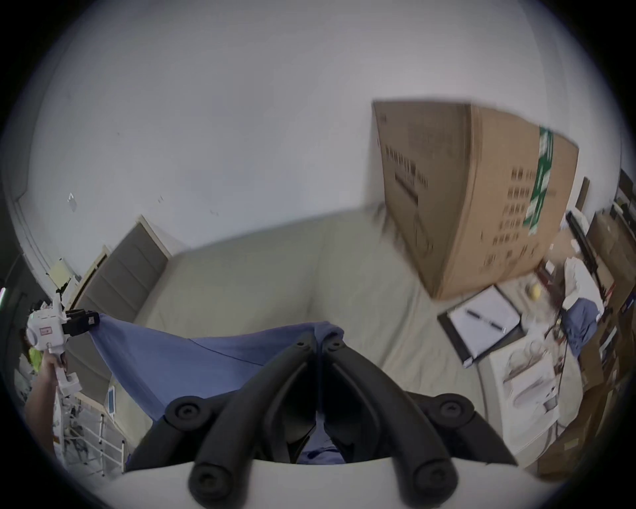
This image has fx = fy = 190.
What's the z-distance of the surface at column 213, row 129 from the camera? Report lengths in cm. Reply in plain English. The camera sees the surface at column 213, row 129 at a depth of 65.3 cm.
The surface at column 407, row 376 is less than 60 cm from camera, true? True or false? True.
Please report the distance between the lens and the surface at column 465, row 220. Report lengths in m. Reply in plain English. The range from the camera to the surface at column 465, row 220 is 0.297 m.
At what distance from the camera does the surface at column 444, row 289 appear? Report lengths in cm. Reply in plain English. The estimated depth of the surface at column 444, row 289 from the camera is 44.3 cm.
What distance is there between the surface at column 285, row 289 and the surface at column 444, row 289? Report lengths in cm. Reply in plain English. Measured in 3D, the distance from the surface at column 285, row 289 to the surface at column 444, row 289 is 50.5 cm.
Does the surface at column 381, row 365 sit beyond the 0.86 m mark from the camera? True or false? False.
